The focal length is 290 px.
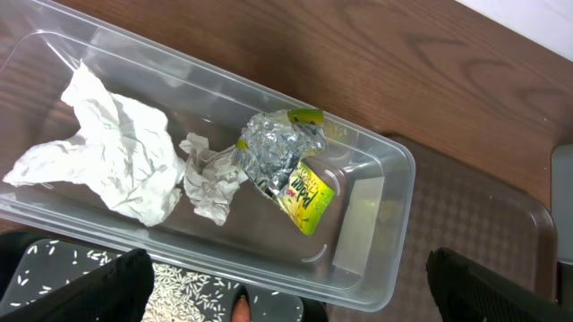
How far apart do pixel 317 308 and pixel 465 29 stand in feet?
1.439

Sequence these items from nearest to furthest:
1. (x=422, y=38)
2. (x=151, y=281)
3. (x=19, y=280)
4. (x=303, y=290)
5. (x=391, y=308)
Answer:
(x=151, y=281) < (x=303, y=290) < (x=19, y=280) < (x=391, y=308) < (x=422, y=38)

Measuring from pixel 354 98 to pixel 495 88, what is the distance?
240mm

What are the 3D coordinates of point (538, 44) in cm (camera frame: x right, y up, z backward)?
(40.8, 19.2, -47.1)

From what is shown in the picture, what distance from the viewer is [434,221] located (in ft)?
1.152

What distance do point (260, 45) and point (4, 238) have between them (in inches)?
11.58

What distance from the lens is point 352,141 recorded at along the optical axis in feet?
0.820

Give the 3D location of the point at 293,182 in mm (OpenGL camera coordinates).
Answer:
(4, -21, -281)

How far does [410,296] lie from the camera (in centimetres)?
32.5

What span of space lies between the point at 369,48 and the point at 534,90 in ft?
0.962

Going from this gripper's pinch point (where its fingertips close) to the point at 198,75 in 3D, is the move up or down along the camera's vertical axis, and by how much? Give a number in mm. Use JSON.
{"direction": "up", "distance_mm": 98}

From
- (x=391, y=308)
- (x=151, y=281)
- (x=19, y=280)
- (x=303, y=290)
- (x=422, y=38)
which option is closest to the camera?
(x=151, y=281)

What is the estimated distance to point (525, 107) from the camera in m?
0.438

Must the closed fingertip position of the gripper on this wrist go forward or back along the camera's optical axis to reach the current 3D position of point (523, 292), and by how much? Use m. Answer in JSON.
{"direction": "back", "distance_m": 0.033}

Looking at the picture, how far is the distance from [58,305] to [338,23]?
0.385 metres

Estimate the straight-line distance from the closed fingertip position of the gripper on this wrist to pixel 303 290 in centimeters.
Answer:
11.7

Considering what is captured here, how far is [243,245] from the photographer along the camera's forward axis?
0.286 meters

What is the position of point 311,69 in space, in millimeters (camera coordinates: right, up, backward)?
(26, 109, -343)

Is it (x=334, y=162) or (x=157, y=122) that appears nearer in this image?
(x=157, y=122)

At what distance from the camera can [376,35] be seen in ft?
1.248

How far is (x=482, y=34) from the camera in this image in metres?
0.438

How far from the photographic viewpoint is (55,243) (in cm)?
24.0

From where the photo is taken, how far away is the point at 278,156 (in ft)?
0.773

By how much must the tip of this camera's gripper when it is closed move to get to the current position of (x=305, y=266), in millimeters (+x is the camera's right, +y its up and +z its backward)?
(18, -75, -204)

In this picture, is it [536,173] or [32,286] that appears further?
[536,173]

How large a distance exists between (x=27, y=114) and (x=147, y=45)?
0.463ft

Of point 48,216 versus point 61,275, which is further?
point 61,275
